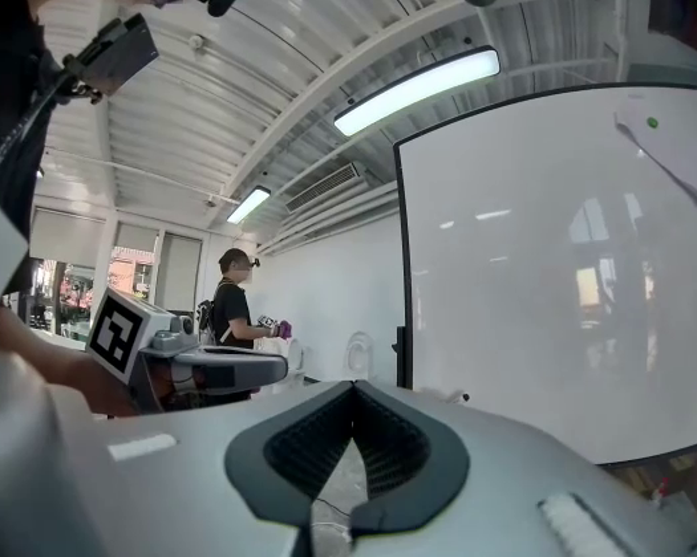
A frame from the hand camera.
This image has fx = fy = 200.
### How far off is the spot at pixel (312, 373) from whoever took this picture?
It's 302cm away.

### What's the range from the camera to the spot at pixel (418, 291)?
Close to 48cm.

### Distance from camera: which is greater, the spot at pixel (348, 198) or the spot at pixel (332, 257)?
The spot at pixel (332, 257) is the farther one.

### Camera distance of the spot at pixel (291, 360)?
The spot at pixel (291, 360) sits about 274cm away.

